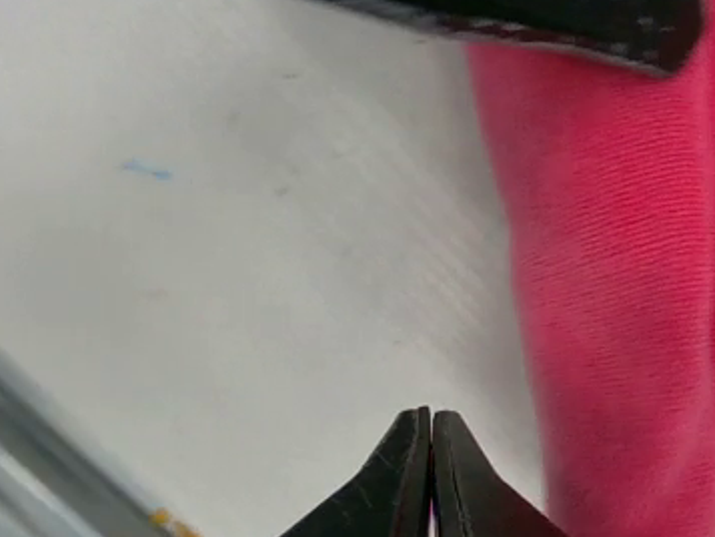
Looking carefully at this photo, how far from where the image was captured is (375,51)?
213mm

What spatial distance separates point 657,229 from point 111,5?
0.16 meters

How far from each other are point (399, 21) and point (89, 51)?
0.15 m

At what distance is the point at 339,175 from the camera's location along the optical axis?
22.2 centimetres

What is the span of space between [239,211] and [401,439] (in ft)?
0.41

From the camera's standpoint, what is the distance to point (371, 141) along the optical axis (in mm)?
218

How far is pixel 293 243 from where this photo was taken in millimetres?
229

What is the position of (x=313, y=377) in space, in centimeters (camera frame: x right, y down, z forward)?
(-1.3, 3.3, 23.5)

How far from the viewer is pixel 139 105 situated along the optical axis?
235mm

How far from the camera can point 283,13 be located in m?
0.22

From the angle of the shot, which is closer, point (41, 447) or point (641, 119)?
point (641, 119)

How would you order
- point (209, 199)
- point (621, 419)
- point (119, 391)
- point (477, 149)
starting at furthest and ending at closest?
point (119, 391), point (209, 199), point (477, 149), point (621, 419)

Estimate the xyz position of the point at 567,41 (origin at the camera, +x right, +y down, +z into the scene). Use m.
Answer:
(0.035, -0.038, 0.132)

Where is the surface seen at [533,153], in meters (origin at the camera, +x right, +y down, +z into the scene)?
(0.038, -0.024, 0.167)

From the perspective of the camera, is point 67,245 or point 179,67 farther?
point 67,245

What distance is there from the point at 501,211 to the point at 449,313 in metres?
0.03

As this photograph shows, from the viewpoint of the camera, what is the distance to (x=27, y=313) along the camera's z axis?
259 millimetres

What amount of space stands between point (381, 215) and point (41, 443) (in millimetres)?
140

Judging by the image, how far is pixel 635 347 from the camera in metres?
0.15

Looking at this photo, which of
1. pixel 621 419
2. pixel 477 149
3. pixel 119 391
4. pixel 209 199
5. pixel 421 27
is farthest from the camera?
pixel 119 391

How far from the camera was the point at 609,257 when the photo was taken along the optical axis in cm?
15.3

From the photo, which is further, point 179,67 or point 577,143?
point 179,67

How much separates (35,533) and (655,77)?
242mm
